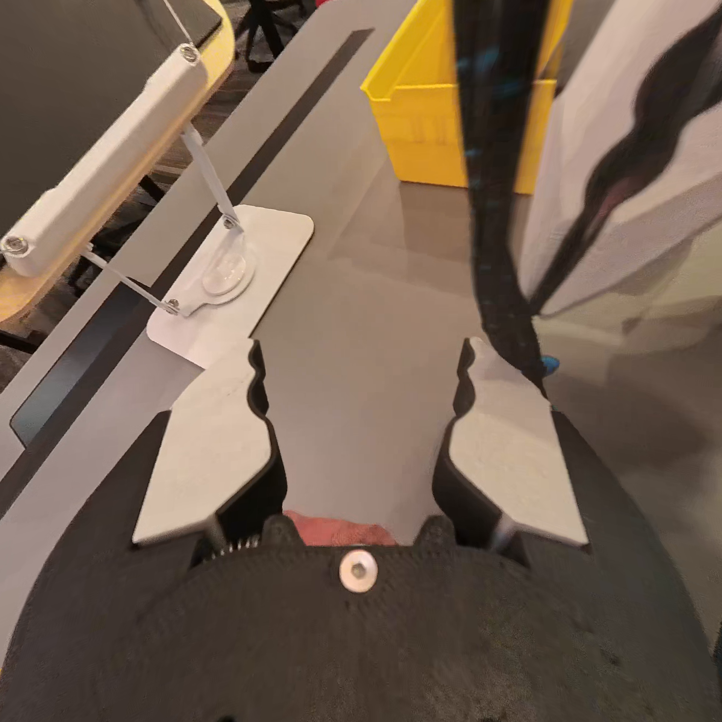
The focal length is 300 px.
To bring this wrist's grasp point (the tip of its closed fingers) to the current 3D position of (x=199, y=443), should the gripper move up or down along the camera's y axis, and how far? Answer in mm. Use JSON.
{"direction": "down", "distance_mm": 31}

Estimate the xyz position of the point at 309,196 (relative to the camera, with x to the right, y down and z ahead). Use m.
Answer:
(-0.069, -0.221, 0.406)

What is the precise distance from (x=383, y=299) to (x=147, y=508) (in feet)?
0.897

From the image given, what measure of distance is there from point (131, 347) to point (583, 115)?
486 mm

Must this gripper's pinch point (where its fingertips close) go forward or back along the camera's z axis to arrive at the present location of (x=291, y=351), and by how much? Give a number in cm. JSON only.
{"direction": "forward", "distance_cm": 17.9}

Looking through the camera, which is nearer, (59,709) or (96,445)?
(59,709)

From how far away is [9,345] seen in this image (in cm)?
142.3

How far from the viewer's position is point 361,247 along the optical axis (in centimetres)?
34.5

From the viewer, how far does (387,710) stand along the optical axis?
37 mm

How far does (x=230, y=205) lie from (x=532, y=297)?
0.393m

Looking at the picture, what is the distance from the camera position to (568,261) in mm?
83

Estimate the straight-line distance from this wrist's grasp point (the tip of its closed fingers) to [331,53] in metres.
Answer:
0.661

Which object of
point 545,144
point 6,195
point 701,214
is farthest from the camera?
point 6,195

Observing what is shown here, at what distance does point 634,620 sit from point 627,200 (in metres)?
0.087

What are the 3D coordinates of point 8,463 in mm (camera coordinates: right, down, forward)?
(-451, 132, 388)

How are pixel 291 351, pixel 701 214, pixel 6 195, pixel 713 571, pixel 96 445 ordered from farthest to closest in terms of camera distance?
1. pixel 96 445
2. pixel 291 351
3. pixel 6 195
4. pixel 713 571
5. pixel 701 214

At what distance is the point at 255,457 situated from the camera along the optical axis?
0.072 metres

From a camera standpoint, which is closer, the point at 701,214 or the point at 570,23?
the point at 701,214

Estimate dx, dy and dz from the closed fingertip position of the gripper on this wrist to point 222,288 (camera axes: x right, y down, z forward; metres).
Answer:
(-0.170, -0.079, 0.230)

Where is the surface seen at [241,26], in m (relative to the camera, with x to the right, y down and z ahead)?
(-0.867, -2.439, 2.207)

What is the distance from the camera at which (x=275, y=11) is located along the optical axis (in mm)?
2237

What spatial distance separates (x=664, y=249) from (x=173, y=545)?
4.97 inches

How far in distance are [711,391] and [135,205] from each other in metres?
2.646

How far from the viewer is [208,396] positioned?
91mm

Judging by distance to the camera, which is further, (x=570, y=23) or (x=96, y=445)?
(x=96, y=445)

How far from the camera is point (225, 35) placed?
0.262 meters

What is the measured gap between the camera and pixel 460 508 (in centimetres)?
6.8
